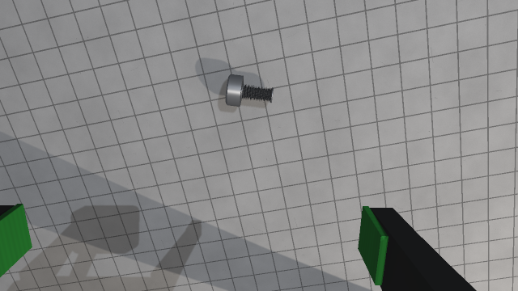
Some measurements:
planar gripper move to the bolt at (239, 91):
Right 4 mm / up 5 mm
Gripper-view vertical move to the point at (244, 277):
Down
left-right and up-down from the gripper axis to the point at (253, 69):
Right 16 mm / up 22 mm
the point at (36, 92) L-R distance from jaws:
Left 212 mm
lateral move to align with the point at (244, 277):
Right 3 mm
